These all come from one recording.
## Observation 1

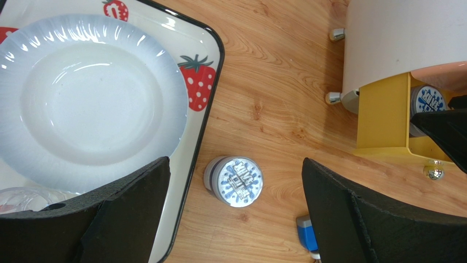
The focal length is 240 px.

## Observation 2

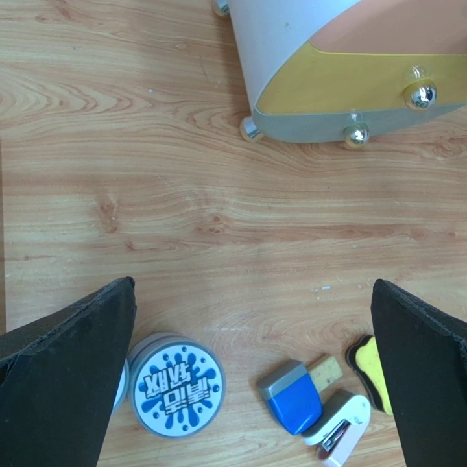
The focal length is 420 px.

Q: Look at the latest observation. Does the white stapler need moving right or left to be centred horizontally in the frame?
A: Left
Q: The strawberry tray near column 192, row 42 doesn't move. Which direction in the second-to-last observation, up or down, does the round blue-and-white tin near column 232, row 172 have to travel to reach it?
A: Up
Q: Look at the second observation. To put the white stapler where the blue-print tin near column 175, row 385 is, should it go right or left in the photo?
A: Left
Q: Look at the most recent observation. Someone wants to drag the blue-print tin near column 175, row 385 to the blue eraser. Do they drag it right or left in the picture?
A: Right
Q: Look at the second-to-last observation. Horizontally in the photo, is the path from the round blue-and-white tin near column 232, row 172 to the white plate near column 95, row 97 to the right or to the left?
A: Left
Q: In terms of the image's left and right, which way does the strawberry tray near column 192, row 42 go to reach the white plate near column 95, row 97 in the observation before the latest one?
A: Left
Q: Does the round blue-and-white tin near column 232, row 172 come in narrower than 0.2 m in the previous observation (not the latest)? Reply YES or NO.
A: YES
